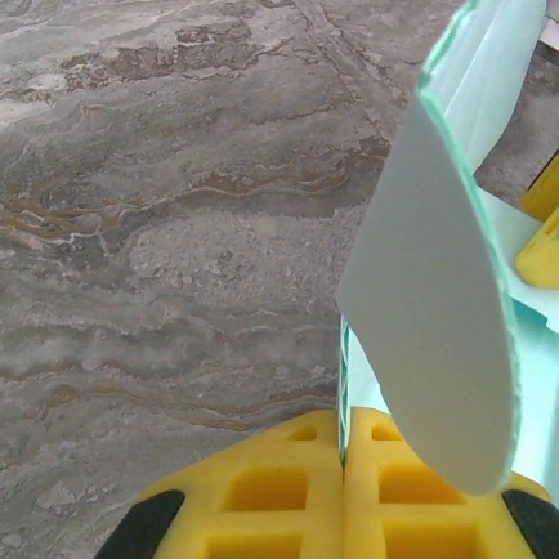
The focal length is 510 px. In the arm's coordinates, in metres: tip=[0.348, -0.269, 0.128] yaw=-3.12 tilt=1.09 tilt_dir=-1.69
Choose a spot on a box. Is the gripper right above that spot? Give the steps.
Box: pixel (430, 327)
Where the gripper would land: (340, 440)
Gap right in the image ≈ -0.001 m
Gap up in the image ≈ 0.002 m
Image right, in the arm's axes = (cos(yaw), sin(yaw)) = (cos(-3.12), sin(-3.12)) = (-1.000, -0.022)
Image up, in the arm's axes = (-sin(yaw), cos(yaw)) = (0.022, -1.000)
Move = gap right × image right + gap up × image up = -0.001 × (-1.000, -0.022) + 0.002 × (0.022, -1.000) = (0.001, -0.002) m
Target = tip + move = (0.348, -0.269) + (0.001, -0.002) = (0.349, -0.271) m
Length of the move = √(0.001² + (-0.002)²) = 0.002 m
Lined up (within 0.02 m)? 0.002 < 0.02, so yes
